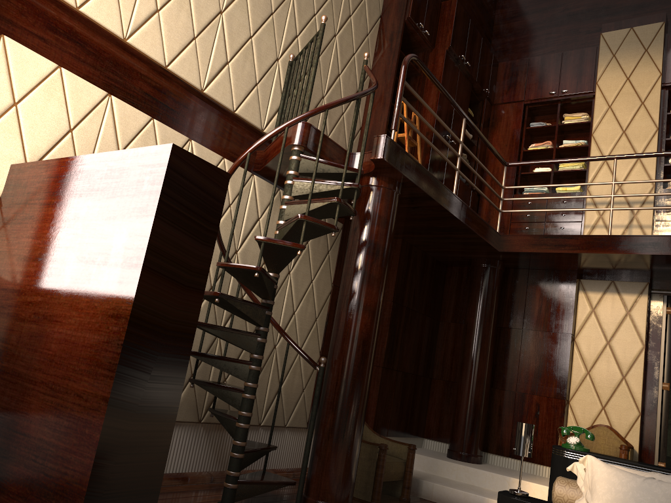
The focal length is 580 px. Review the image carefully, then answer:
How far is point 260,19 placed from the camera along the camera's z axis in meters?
4.24

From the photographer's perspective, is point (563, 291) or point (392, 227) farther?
point (563, 291)

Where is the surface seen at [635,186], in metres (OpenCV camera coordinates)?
(2.87, -0.63, 5.57)

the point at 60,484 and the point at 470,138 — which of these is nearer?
the point at 60,484

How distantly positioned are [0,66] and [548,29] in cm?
616

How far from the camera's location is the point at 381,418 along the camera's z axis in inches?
208

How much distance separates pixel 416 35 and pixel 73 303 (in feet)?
14.8

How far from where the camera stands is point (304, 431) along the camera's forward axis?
189 inches

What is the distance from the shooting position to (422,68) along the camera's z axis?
4.17 m

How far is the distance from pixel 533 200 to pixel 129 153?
16.0 feet

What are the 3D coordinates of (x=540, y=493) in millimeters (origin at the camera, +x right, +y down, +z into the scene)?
(1637, 1929, 4631)

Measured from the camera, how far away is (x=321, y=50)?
15.9ft

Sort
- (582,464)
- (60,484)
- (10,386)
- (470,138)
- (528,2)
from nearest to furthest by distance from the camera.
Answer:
(60,484) < (10,386) < (582,464) < (470,138) < (528,2)

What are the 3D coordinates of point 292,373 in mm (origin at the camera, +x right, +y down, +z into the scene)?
(-341, 971, 4617)

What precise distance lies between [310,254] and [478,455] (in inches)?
97.2

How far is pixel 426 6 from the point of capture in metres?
5.70

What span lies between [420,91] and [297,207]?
277 centimetres

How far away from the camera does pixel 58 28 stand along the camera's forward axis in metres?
3.12

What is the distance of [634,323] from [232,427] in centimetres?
380

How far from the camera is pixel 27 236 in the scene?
8.36ft

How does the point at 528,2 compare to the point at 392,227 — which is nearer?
the point at 392,227

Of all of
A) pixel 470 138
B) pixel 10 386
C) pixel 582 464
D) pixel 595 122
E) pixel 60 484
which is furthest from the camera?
pixel 470 138

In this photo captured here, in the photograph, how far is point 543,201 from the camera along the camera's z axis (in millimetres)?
6103
